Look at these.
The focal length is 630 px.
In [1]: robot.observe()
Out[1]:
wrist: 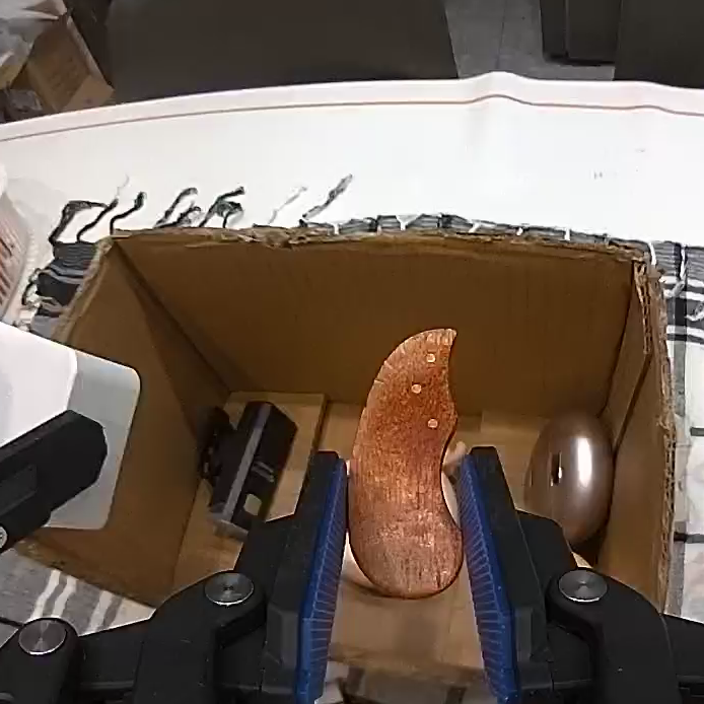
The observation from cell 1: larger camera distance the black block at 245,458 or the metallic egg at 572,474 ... black block
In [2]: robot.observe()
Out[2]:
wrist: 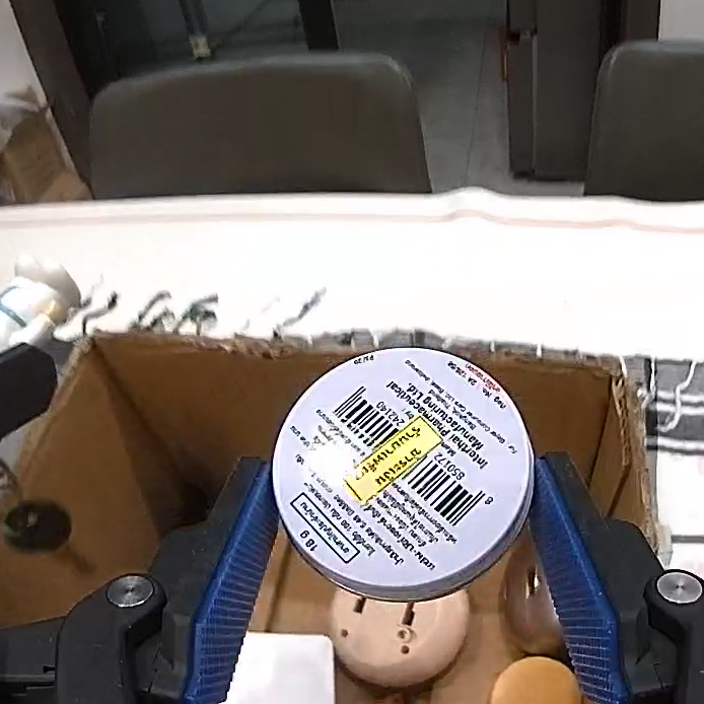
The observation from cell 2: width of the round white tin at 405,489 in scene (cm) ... 5
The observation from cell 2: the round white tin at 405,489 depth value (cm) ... 11
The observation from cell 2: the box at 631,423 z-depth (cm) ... 20
